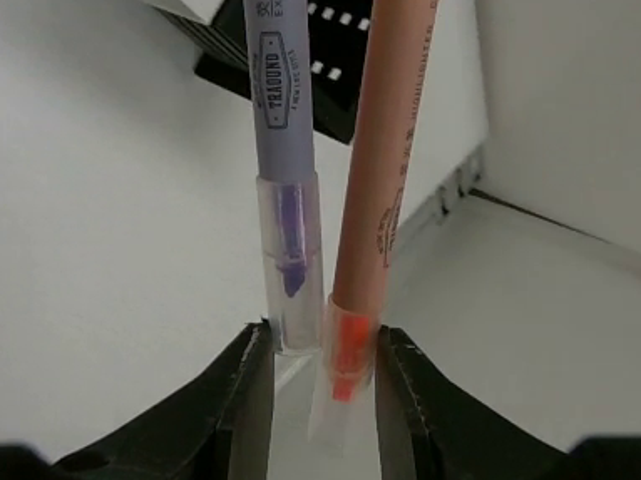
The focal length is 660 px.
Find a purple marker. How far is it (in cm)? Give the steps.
Position in the image: (278, 67)
Opposite edges: (253, 98), (310, 95)
Apparent size = sqrt((310 - 253)^2 + (98 - 95)^2) = 57 px
Real size ≈ 1.0 cm
Depth = focal length * real size / apparent size = 660 * 1.0 / 57 = 11.6 cm
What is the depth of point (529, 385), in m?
0.625
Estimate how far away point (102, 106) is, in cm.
36.6
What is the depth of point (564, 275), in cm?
68.5
